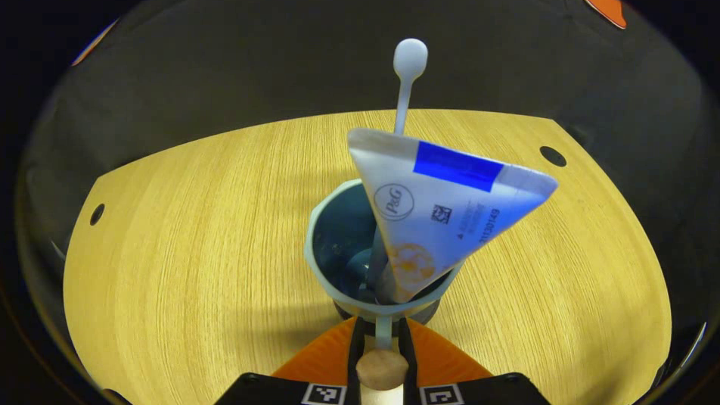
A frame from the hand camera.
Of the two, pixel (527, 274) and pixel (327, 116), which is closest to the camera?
pixel (527, 274)
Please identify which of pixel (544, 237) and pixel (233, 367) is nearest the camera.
pixel (233, 367)
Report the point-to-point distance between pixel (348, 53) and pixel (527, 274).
about 43.3 centimetres
